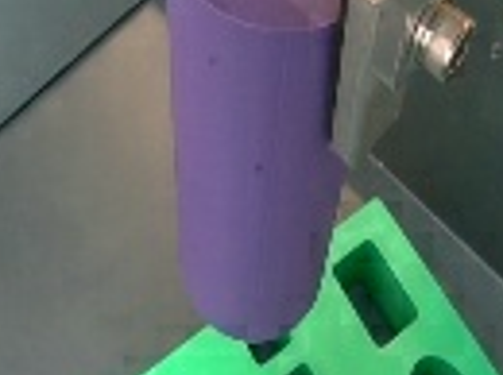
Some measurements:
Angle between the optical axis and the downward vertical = 33 degrees
